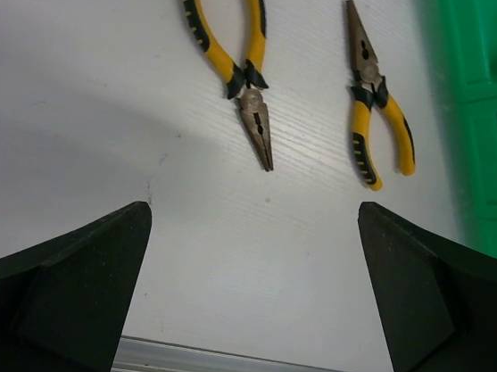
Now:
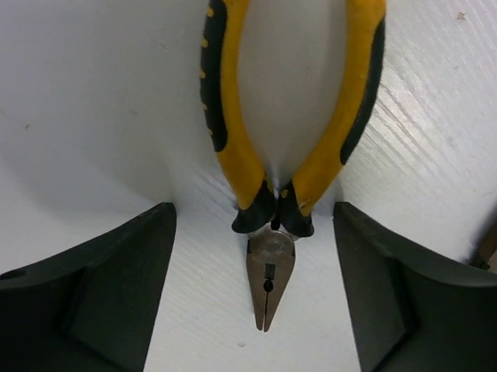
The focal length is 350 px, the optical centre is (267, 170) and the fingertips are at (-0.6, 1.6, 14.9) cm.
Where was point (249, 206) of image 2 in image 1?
[231, 78]
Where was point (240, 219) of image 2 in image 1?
[228, 89]
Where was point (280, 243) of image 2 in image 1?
[255, 96]
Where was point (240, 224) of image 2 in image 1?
[229, 92]
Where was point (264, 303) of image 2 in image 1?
[263, 144]
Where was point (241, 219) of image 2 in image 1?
[229, 88]
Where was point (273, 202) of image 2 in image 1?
[242, 73]
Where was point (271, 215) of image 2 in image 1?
[244, 80]
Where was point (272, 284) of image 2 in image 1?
[261, 126]
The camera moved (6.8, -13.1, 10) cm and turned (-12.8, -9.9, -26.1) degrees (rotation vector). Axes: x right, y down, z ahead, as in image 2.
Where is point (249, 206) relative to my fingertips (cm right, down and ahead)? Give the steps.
Same point in image 1: (231, 78)
Lens distortion: small
Corrected for the turn = (231, 78) rotated by (12.8, 9.9, 26.1) degrees = (357, -4)
Shift in y = -4 − 206 = -210 px
Pixels from centre = -4 − 170 = -174 px
Depth = (focal length × move down − pixels from centre × move ahead) ÷ shift = (350 × (-13.1) − (-174) × 10) ÷ (-210) = (-4585 − (-1740)) ÷ (-210) = -2845 ÷ (-210) = 13.5 cm
Right of the camera = (x − centre x) × depth ÷ focal length = (249 − 267) × 13.5 ÷ 350 = -0.7 cm
Down from the camera = (y − centre y) × depth ÷ focal length = (206 − 170) × 13.5 ÷ 350 = 1.4 cm
Offset = (right, down, depth) − fingertips = (-0.7, 1.4, 13.5) − (-0.6, 1.6, 14.9) = (-0.1, -0.2, -1.4) cm
Between the fingers? maybe
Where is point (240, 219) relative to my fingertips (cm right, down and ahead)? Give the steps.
Same point in image 1: (228, 89)
Lens distortion: small
Corrected for the turn = (228, 89) rotated by (12.8, 9.9, 26.1) degrees = (348, 7)
Shift in y = 7 − 219 = -212 px
Pixels from centre = 7 − 170 = -163 px
Depth = (focal length × move down − pixels from centre × move ahead) ÷ shift = (350 × (-13.1) − (-163) × 10) ÷ (-212) = (-4585 − (-1630)) ÷ (-212) = -2955 ÷ (-212) = 13.9 cm
Right of the camera = (x − centre x) × depth ÷ focal length = (240 − 267) × 13.9 ÷ 350 = -1.1 cm
Down from the camera = (y − centre y) × depth ÷ focal length = (219 − 170) × 13.9 ÷ 350 = 1.9 cm
Offset = (right, down, depth) − fingertips = (-1.1, 1.9, 13.9) − (-0.6, 1.6, 14.9) = (-0.5, 0.3, -1.0) cm
Between the fingers? yes
